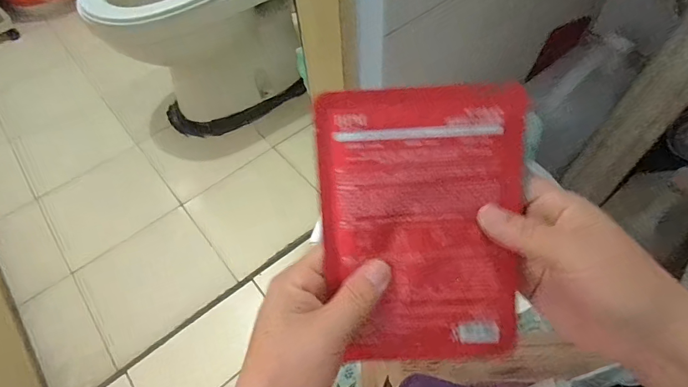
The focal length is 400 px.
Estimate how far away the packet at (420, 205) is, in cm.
24.0
